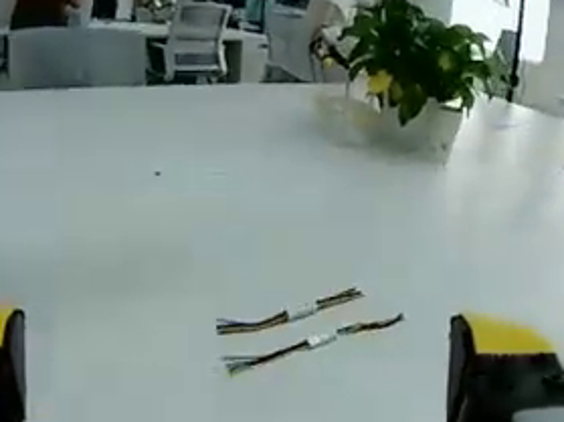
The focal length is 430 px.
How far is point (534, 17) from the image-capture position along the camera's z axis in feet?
14.367

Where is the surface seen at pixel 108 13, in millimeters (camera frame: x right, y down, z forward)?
(-2224, -2469, 4693)

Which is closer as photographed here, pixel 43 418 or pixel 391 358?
pixel 43 418

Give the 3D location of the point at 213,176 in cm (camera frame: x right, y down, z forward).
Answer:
(-10.9, -5.3, 66.8)

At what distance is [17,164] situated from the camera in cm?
58.2

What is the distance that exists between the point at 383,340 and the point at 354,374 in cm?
5.6

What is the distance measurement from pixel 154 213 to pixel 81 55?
35.87 inches

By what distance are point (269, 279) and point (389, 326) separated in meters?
0.134

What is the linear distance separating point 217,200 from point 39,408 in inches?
15.53

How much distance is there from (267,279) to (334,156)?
43.6 centimetres

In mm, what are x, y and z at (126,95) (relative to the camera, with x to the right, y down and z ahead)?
(-414, -297, 1049)

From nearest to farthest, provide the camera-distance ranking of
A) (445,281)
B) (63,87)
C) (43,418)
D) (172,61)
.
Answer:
(43,418)
(445,281)
(63,87)
(172,61)

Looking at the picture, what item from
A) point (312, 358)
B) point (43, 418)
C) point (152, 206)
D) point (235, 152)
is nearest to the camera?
point (43, 418)

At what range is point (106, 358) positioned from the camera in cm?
31.4

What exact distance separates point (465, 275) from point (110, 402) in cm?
41.4

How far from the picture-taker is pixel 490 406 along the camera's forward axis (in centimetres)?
7.5

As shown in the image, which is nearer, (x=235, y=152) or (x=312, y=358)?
(x=312, y=358)

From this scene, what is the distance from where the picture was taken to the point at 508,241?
580 millimetres

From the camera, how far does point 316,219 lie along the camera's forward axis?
0.592 meters

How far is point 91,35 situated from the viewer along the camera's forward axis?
1.163 meters

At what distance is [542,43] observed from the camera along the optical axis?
14.365 feet

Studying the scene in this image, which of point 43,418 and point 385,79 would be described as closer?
point 43,418

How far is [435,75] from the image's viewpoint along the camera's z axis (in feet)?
2.653
